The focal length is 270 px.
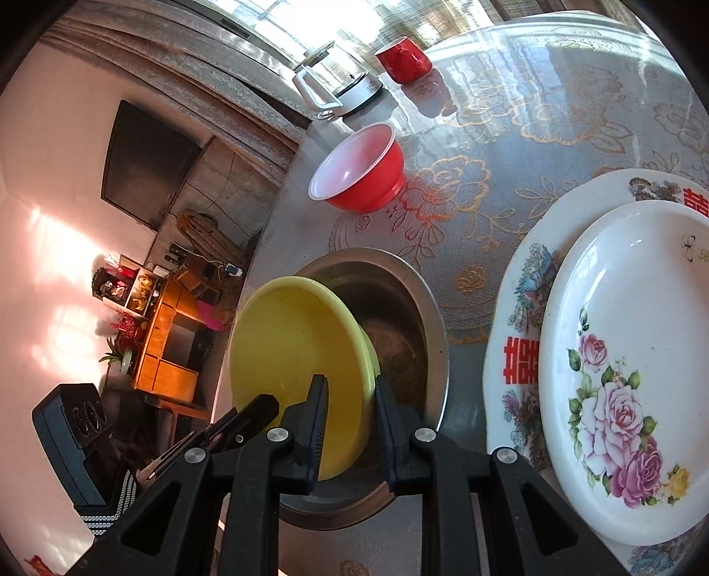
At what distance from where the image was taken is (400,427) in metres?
0.080

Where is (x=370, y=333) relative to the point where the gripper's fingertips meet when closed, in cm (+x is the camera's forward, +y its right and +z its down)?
(7.1, 1.5, -1.8)

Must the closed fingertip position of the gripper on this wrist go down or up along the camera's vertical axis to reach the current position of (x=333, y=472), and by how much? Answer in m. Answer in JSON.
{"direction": "down", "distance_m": 0.037}

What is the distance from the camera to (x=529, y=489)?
0.049 m

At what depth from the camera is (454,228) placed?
0.633ft

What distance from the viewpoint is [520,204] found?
0.159 metres

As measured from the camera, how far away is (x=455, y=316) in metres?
0.165

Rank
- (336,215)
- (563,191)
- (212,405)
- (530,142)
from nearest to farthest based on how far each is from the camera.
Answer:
(563,191)
(530,142)
(336,215)
(212,405)

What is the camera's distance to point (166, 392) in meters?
2.011

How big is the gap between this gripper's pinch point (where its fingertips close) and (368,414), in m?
0.026

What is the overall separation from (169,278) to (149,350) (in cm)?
74.0

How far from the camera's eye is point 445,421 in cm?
14.1

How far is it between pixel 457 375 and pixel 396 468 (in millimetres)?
97

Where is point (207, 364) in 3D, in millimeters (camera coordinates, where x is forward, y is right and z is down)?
(2395, -1393, 542)

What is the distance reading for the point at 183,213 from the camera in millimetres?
1516

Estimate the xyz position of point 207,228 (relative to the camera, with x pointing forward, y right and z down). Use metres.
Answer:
(1.593, -0.942, -0.539)

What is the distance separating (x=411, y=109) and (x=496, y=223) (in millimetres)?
287

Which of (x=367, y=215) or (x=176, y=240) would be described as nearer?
(x=367, y=215)

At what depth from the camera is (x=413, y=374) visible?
166 millimetres

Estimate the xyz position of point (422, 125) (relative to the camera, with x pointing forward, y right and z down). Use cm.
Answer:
(28.5, 9.6, -23.8)

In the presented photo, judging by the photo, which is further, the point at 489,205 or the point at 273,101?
the point at 273,101

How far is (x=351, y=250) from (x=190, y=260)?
7.094 feet

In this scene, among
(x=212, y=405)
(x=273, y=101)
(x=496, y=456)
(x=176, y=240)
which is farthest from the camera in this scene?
(x=212, y=405)

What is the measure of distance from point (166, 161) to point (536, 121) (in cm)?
168.2

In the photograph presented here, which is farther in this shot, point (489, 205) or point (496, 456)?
point (489, 205)

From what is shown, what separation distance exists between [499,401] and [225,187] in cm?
164.4

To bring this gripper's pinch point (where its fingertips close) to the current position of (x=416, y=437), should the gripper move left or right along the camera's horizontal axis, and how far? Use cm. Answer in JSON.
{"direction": "right", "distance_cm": 2.0}
